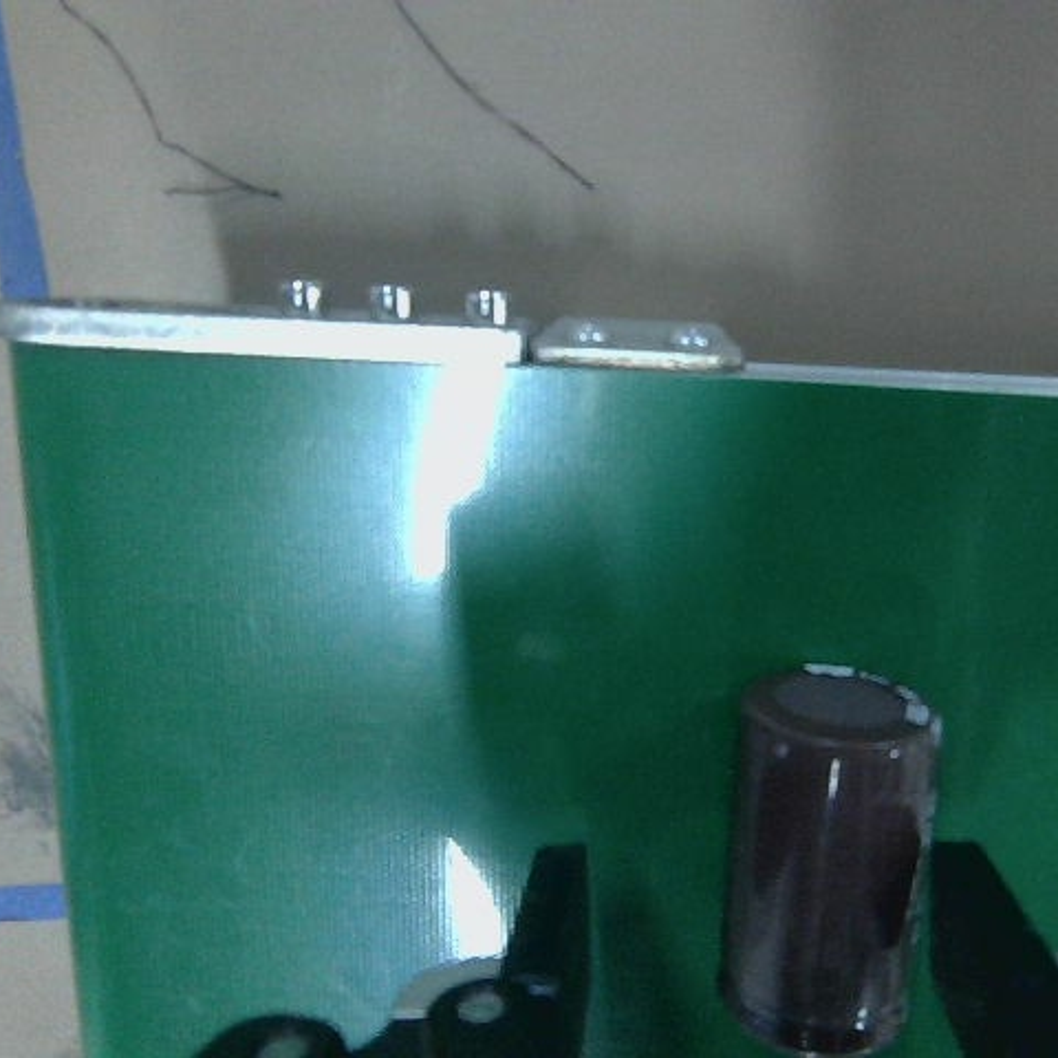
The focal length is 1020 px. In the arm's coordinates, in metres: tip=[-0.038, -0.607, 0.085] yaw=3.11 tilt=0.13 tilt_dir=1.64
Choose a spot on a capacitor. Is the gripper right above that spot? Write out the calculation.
Capacitor: pixel (829, 865)
Where the gripper would land: (755, 898)
Gap right in the picture ~ 0.010 m
Gap up in the picture ~ 0.014 m
Picture right, in the arm's axes = (cos(yaw), sin(yaw)) = (cos(3.11), sin(3.11)) = (-1.000, 0.032)
Picture up, in the arm's axes = (-sin(yaw), cos(yaw)) = (-0.032, -1.000)
Move = gap right * picture right + gap up * picture up = 0.010 * (-1.000, 0.032) + 0.014 * (-0.032, -1.000) = (-0.010, -0.014) m
Target = tip + move = (-0.038, -0.607) + (-0.010, -0.014) = (-0.048, -0.621) m
Length of the move = sqrt((-0.010)**2 + (-0.014)**2) = 0.017 m
Lined up (within 0.02 m)? 0.017 < 0.02, so yes
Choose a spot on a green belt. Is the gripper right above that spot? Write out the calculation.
Green belt: pixel (252, 620)
Where the gripper would land: (755, 898)
Gap right in the picture ~ -0.079 m
Gap up in the picture ~ 0.043 m
Picture right, in the arm's axes = (cos(yaw), sin(yaw)) = (cos(3.11), sin(3.11)) = (-1.000, 0.032)
Picture up, in the arm's axes = (-sin(yaw), cos(yaw)) = (-0.032, -1.000)
Move = gap right * picture right + gap up * picture up = -0.079 * (-1.000, 0.032) + 0.043 * (-0.032, -1.000) = (0.078, -0.046) m
Target = tip + move = (-0.038, -0.607) + (0.078, -0.046) = (0.040, -0.653) m
Length of the move = sqrt(0.078**2 + (-0.046)**2) = 0.091 m
Lined up (within 0.02 m)? 0.091 >= 0.02, so no
